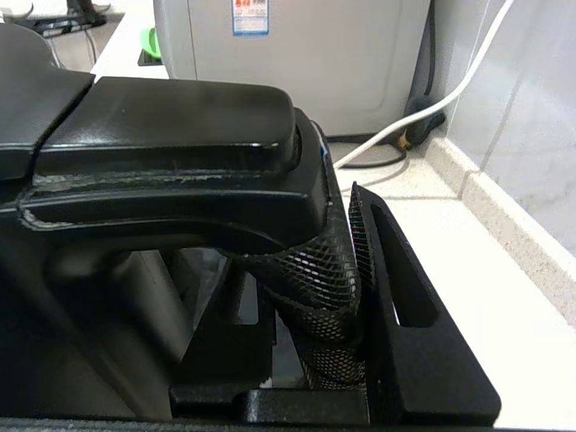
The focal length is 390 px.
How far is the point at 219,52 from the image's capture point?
1.587 ft

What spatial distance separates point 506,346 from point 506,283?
0.083 metres

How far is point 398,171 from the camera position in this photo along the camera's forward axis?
1.878 feet

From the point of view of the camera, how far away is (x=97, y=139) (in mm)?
63

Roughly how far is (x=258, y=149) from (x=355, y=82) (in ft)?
1.754

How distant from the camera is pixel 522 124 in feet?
1.402

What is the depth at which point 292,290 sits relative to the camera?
78mm

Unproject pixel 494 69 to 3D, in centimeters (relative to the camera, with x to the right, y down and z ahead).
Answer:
(24.9, -17.6, 46.4)

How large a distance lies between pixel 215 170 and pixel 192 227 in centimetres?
1.1

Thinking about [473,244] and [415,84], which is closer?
[473,244]

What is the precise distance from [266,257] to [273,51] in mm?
482

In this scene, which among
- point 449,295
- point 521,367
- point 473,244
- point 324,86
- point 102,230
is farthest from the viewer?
point 324,86

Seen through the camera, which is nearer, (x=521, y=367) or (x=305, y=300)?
(x=305, y=300)

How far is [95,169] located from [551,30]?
467 mm

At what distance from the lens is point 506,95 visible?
0.447m

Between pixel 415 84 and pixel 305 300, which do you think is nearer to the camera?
pixel 305 300

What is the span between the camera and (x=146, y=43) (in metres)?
1.017

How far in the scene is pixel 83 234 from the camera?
0.219 feet

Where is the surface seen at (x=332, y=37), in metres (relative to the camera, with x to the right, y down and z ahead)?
(0.058, -0.236, 0.511)

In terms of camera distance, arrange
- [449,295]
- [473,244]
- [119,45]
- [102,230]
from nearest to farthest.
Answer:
[102,230]
[449,295]
[473,244]
[119,45]

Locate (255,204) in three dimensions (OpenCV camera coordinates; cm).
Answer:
(-0.5, -0.2, 6.5)

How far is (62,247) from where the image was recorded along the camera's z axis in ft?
0.227

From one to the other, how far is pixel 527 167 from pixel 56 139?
0.476 meters
